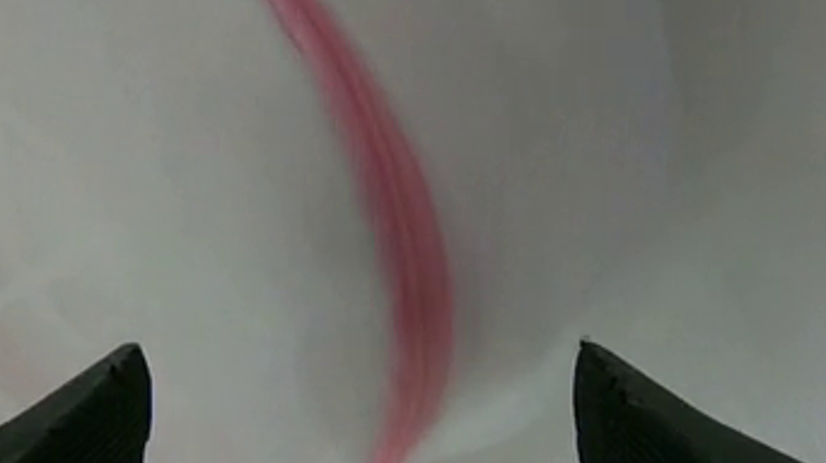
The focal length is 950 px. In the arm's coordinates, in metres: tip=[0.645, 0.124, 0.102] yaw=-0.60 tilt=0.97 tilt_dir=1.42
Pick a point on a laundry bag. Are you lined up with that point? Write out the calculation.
Laundry bag: at (259, 68)
Going straight down, the gripper lands at: (405, 352)
Offset right in the picture: about -0.016 m
Offset up in the picture: about 0.048 m
Picture right, in the arm's axes = (cos(yaw), sin(yaw)) = (cos(-0.60), sin(-0.60)) = (0.825, -0.565)
Picture up, in the arm's axes = (-sin(yaw), cos(yaw)) = (0.565, 0.825)
Move = offset right * picture right + offset up * picture up = -0.016 * (0.825, -0.565) + 0.048 * (0.565, 0.825) = (0.014, 0.049) m
Goal = tip + move = (0.645, 0.124) + (0.014, 0.049) = (0.659, 0.173) m
Length of the move = sqrt(0.014^2 + 0.049^2) = 0.051 m
Lined up (within 0.02 m)? 0.051 >= 0.02, so no
